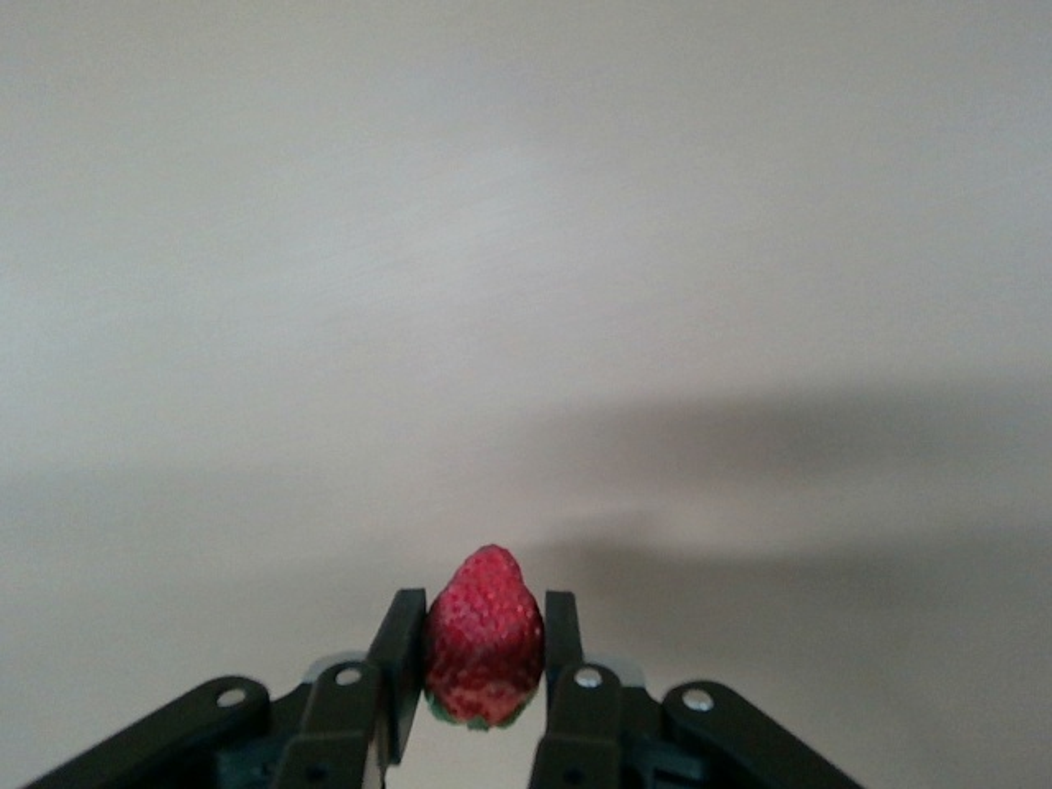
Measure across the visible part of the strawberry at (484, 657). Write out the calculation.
Physical size ≈ 4.1 cm
Edge pixels: (484, 546), (484, 729)
Size in the image = 729 - 546 = 183 px
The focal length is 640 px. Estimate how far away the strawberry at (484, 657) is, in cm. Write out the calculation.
Depth = focal length * physical size / size in the image = 640 * 4.1 / 183 = 14.3 cm
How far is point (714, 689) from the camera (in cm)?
10.9
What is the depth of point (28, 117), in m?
0.244
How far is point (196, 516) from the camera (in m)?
0.251
